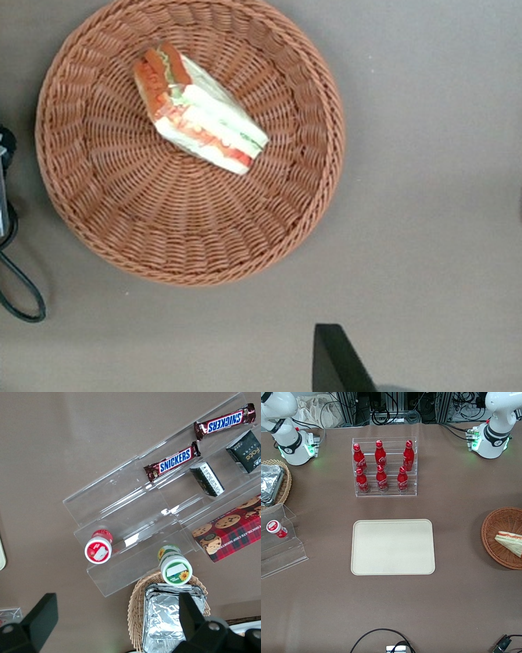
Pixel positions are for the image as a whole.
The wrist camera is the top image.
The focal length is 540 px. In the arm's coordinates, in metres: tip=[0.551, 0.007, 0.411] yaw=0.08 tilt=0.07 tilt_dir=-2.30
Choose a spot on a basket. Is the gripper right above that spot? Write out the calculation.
Basket: pixel (100, 193)
Where the gripper would land: (201, 142)
Error right in the picture ≈ -0.111 m
Error up in the picture ≈ -0.070 m
Picture right, in the arm's axes = (cos(yaw), sin(yaw)) = (cos(0.08), sin(0.08)) = (0.997, 0.080)
Picture up, in the arm's axes = (-sin(yaw), cos(yaw)) = (-0.080, 0.997)
Move = error right · picture right + error up · picture up = -0.111 · (0.997, 0.080) + (-0.070) · (-0.080, 0.997) = (-0.105, -0.079) m
Goal = tip + move = (0.551, 0.007) + (-0.105, -0.079) = (0.446, -0.072) m
Distance to move = √((-0.105)² + (-0.079)²) = 0.131 m
Lined up (within 0.02 m)? 0.131 ≥ 0.02, so no
